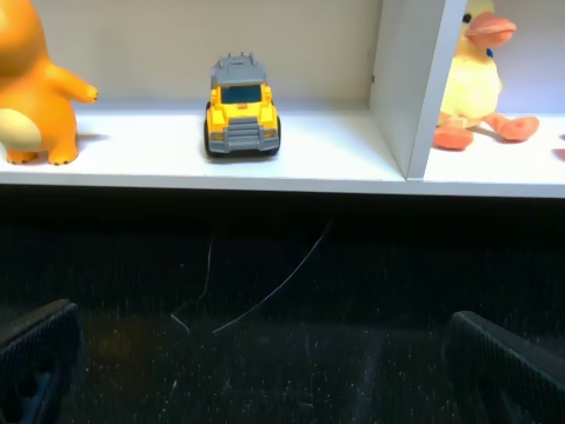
Range to the spot at pixel x=165, y=369?

25.2 centimeters.

Compared with the spot at pixel x=347, y=276, is the spot at pixel x=65, y=405 closer to the camera?

Yes.

Can you tell how far the spot at pixel x=437, y=95 is from the camera?

27.0 centimeters.

